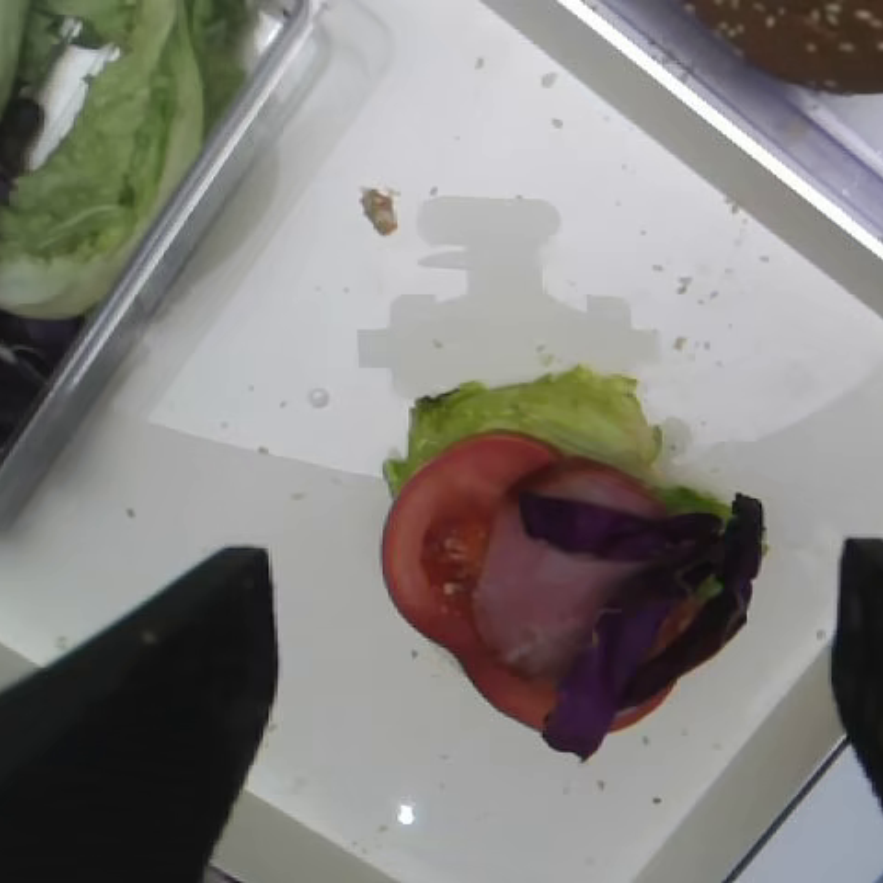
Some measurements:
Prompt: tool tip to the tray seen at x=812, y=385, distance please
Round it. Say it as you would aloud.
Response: seven inches

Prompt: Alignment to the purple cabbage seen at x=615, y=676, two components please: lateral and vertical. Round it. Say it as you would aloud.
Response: right one inch, then down three inches

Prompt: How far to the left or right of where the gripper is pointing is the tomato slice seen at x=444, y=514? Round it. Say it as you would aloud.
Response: left one inch

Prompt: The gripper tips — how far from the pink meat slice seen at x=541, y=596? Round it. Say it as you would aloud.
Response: four inches

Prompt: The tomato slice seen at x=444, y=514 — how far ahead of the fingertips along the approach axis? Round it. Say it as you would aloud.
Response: four inches

